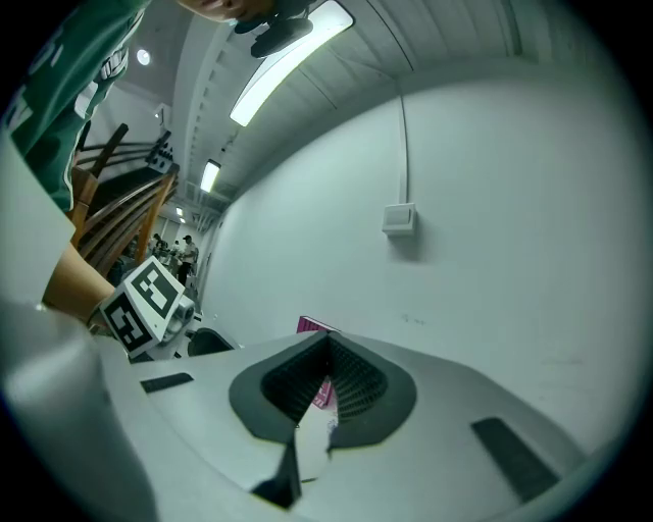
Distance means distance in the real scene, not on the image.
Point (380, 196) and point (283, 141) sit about 1.664 metres from each other.
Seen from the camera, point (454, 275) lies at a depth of 0.303 metres.
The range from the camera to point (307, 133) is 1.188 metres.
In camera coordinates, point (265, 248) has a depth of 0.966 metres.
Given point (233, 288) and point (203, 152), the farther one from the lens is point (203, 152).
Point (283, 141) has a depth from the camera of 1.483 metres.
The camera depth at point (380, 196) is 0.502 metres.
